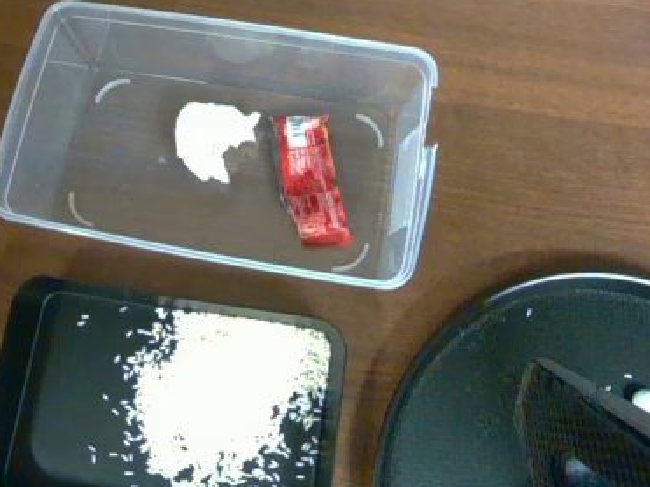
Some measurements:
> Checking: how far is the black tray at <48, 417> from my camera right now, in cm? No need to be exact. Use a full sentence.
The black tray at <48, 417> is at a depth of 47 cm.
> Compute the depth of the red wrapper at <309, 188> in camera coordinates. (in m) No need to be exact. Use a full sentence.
The red wrapper at <309, 188> has a depth from the camera of 0.50 m.
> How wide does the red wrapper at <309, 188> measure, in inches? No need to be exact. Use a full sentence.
The red wrapper at <309, 188> measures 2 in across.
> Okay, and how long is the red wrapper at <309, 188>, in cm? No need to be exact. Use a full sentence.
In real life, the red wrapper at <309, 188> is about 12 cm long.
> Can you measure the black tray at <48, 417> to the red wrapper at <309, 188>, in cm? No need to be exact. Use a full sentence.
As the crow flies, the black tray at <48, 417> to the red wrapper at <309, 188> is 29 cm.
